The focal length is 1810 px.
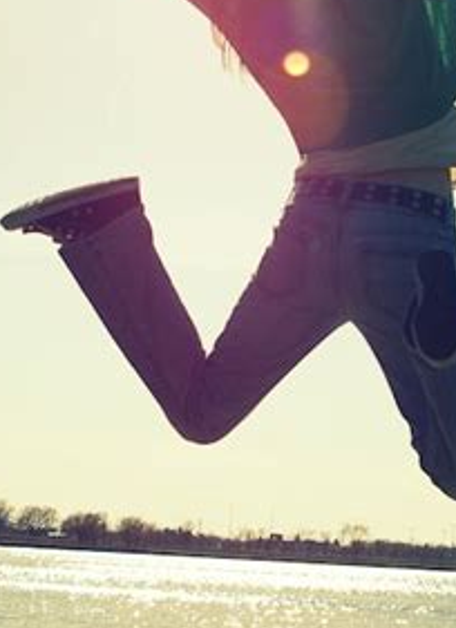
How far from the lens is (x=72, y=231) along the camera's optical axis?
15.9 feet

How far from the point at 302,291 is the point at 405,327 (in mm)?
341

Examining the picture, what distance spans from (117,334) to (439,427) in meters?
0.99

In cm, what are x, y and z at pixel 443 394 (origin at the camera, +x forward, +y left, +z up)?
(441, -53, -20)

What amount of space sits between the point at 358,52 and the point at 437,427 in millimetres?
947

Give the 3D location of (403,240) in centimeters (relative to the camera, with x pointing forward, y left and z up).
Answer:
(444, -43, 18)

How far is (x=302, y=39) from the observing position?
14.6ft

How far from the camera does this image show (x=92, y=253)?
4863 mm

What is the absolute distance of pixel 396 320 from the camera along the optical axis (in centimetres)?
445

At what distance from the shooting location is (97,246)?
15.9 feet

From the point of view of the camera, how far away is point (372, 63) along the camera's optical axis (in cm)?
442

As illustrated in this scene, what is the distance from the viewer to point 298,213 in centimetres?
463

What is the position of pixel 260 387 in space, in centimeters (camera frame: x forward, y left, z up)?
(483, -9, -20)

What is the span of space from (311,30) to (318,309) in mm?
721

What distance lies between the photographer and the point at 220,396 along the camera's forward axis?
15.9 feet

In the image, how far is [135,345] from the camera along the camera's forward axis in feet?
16.2

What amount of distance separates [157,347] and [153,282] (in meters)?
0.18

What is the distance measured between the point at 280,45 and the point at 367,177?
394 millimetres
